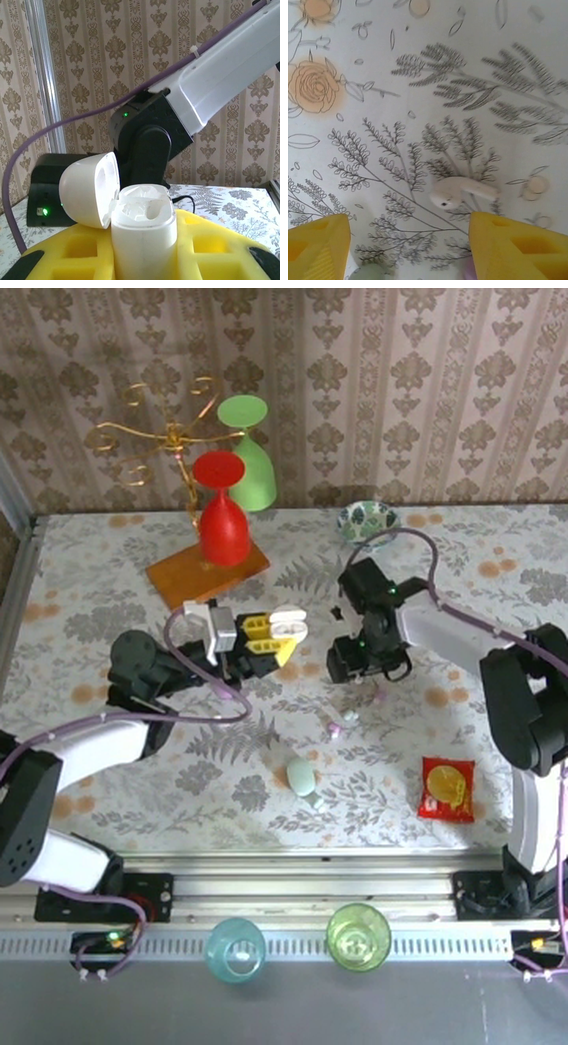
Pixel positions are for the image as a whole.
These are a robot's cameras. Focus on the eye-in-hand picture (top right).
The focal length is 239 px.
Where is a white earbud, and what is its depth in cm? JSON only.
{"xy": [453, 191], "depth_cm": 11.7}
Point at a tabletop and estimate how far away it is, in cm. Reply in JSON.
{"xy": [484, 48], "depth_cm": 10.4}
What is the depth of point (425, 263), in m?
0.14
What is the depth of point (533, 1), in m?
0.10
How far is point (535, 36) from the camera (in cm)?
9.9
